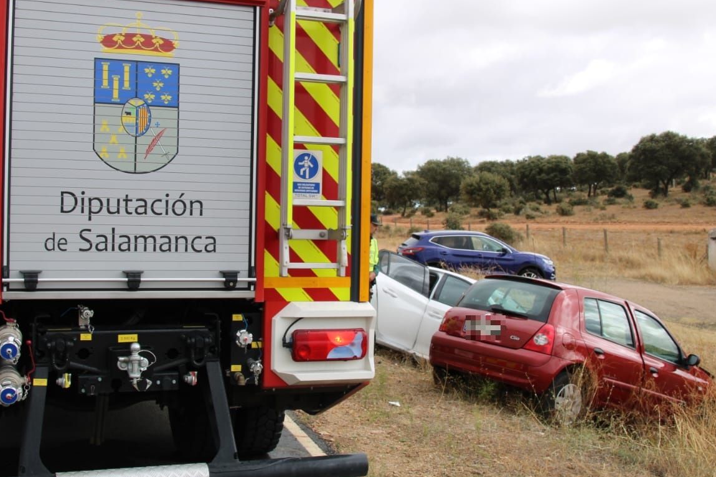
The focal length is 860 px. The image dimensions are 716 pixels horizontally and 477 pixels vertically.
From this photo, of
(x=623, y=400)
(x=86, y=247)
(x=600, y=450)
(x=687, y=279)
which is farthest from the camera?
(x=687, y=279)

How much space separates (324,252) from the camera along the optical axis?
15.3ft

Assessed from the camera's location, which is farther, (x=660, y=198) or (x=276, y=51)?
(x=660, y=198)

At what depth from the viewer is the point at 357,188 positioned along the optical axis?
4681mm

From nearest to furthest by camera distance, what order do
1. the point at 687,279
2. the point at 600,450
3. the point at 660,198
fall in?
the point at 600,450
the point at 687,279
the point at 660,198

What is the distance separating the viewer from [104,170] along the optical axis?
4247 millimetres

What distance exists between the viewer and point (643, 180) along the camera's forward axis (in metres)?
76.7

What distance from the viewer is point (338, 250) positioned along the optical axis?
4.67 metres

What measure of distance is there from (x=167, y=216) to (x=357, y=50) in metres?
1.39

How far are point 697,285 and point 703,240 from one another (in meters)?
13.2

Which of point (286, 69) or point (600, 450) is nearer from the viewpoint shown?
point (286, 69)

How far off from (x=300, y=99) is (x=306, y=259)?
34.0 inches

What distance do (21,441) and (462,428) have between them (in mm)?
3882

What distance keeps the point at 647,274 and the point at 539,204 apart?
49778mm

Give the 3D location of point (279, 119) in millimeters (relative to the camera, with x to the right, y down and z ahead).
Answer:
(-420, -638, 4595)

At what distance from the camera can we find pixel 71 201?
4.19 metres

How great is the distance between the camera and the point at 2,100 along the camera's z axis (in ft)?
13.3

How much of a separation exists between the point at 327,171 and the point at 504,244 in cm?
2111

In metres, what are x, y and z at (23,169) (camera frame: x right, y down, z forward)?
(-1.61, -0.33, 4.10)

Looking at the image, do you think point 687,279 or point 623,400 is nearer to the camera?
point 623,400

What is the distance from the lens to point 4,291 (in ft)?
13.3

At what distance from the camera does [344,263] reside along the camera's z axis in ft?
15.2

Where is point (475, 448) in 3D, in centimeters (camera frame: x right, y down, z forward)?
(87, 156, 638)
